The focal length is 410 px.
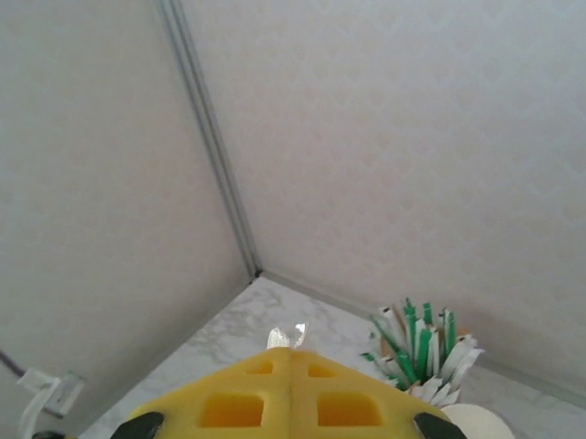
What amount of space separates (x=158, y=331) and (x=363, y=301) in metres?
0.471

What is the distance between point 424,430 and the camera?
0.060 m

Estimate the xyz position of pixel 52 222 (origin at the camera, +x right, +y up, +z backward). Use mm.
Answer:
(-424, -5, -708)

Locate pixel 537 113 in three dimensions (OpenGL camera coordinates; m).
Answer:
(0.282, 0.123, -0.468)

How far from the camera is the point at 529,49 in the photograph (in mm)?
439

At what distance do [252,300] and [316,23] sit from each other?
25.40 inches

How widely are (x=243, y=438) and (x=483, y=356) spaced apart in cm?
79.4

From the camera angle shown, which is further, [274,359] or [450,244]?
[450,244]

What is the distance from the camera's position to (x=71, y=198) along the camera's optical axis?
72.6 centimetres

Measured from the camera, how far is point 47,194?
69.1 cm

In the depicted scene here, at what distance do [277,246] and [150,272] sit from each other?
0.303 m

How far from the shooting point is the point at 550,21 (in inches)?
16.35

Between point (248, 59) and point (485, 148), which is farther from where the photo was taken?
point (248, 59)

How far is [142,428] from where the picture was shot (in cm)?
6.0

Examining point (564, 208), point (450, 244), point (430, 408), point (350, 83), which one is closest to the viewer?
point (430, 408)

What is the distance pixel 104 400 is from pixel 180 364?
0.562 ft

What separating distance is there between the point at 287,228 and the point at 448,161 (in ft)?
1.440

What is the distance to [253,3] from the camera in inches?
25.50

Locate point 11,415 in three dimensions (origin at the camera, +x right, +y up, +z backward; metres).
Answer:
(-0.507, -0.354, -0.728)

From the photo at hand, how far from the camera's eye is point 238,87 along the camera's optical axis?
78.3cm

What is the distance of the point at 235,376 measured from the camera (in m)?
0.076

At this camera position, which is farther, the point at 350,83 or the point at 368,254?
the point at 368,254

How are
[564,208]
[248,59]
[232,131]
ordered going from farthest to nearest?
[232,131] > [248,59] > [564,208]
